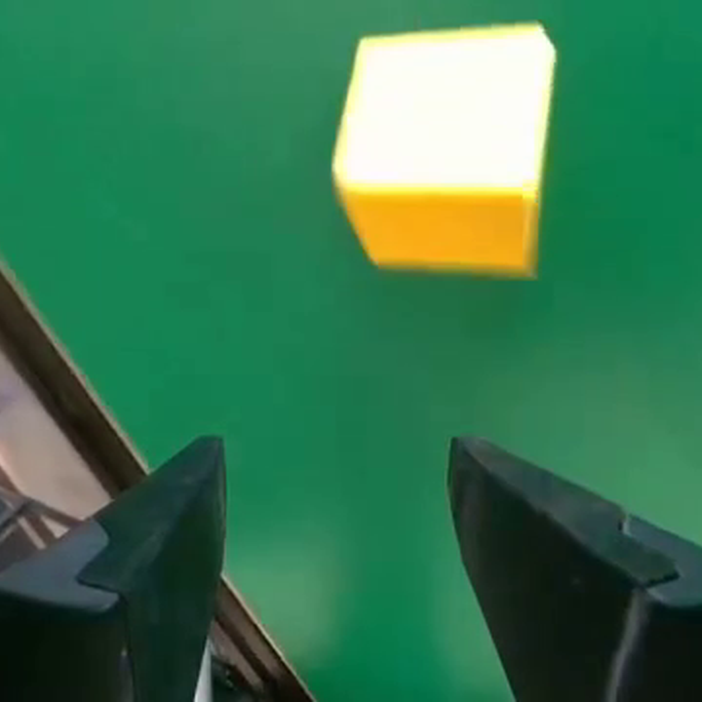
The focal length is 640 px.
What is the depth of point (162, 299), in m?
0.171
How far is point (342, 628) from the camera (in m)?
0.207
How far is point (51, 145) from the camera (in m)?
0.161
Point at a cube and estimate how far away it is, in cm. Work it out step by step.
Location: (449, 145)
Opposite edges: (338, 137), (544, 152)
Apparent span = sqrt((544 - 338)^2 + (152 - 137)^2) = 207 px
Real span ≈ 3.5 cm
Distance = focal length * real span / apparent span = 640 * 3.5 / 207 = 10.8 cm
